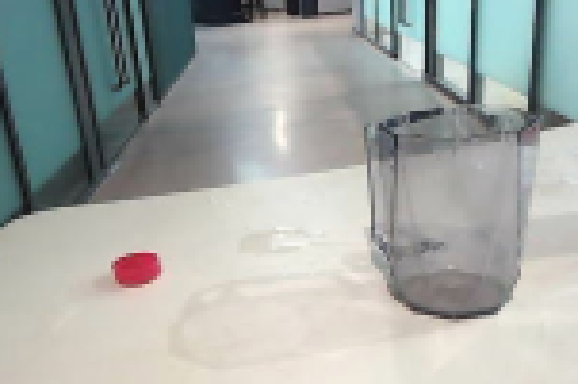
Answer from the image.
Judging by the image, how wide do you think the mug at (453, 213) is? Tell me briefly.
Something like 8.5 cm.
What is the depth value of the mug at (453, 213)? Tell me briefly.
35.0 cm.
